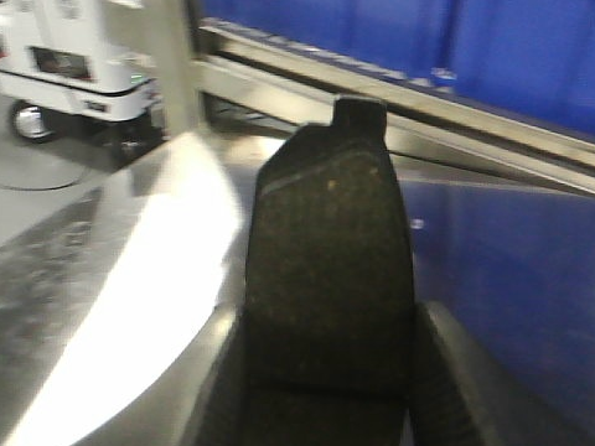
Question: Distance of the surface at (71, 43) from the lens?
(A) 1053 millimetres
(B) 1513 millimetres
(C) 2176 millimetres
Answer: (C) 2176 millimetres

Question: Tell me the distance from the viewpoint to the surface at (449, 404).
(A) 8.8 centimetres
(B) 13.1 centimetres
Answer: (A) 8.8 centimetres

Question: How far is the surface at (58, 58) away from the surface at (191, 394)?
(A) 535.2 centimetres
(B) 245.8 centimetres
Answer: (B) 245.8 centimetres

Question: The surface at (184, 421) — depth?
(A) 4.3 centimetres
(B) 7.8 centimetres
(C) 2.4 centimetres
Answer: (B) 7.8 centimetres

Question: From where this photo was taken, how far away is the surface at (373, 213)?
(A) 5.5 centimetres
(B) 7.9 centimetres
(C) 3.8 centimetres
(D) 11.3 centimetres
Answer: (D) 11.3 centimetres

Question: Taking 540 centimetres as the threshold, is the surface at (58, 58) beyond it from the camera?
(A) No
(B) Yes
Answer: (A) No

